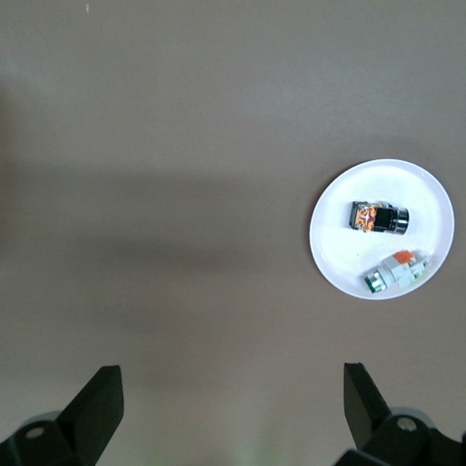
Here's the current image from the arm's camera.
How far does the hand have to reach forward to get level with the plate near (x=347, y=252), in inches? The plate near (x=347, y=252): 13.3 inches.
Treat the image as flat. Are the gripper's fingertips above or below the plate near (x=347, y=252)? In the image, the gripper's fingertips are below the plate near (x=347, y=252).
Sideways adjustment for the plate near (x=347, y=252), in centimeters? That's 13.3 centimeters to the right.
